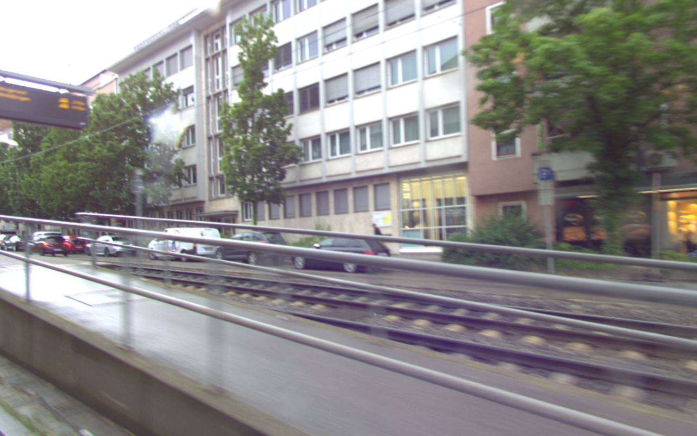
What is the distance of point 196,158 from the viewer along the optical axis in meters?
36.5

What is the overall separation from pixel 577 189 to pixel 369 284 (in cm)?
905

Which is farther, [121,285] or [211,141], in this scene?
[211,141]

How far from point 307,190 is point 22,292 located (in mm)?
23759

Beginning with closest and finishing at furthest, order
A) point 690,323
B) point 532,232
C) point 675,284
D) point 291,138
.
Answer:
point 690,323, point 675,284, point 532,232, point 291,138

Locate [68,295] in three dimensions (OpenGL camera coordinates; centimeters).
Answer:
(-344, -92, -570)

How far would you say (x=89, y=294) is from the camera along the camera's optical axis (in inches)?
226

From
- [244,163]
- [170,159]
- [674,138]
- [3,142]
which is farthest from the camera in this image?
[3,142]

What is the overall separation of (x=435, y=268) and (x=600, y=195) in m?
6.68

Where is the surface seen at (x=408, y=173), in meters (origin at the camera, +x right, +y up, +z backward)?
(3.02, 2.22, -23.93)

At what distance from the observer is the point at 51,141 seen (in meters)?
44.1

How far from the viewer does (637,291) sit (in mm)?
12834

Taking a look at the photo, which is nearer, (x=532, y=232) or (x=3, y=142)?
(x=532, y=232)

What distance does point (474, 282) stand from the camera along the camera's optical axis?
51.5 ft

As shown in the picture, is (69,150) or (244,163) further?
(69,150)

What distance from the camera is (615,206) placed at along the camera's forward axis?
14673 millimetres

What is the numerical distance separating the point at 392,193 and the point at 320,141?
5784 mm

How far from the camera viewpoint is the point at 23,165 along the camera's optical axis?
158ft

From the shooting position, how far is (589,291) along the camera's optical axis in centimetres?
1273

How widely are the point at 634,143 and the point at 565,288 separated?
4.82 metres

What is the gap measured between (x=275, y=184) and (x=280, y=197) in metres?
0.77

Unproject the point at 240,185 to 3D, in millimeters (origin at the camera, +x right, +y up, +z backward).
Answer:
(-6390, 1864, -27664)

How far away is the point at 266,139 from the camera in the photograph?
1081 inches
